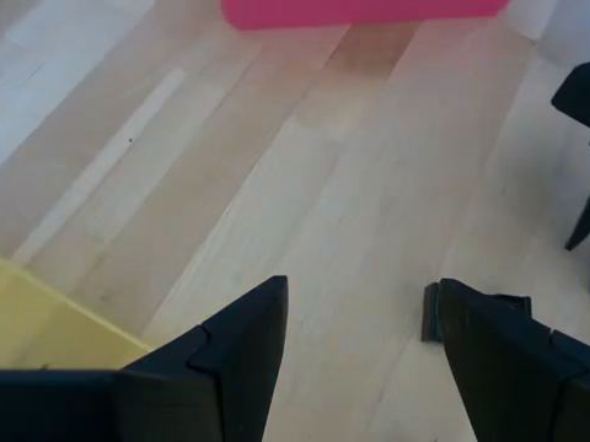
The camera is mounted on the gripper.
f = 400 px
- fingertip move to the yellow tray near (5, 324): 192 mm to the left, 74 mm down, 94 mm forward
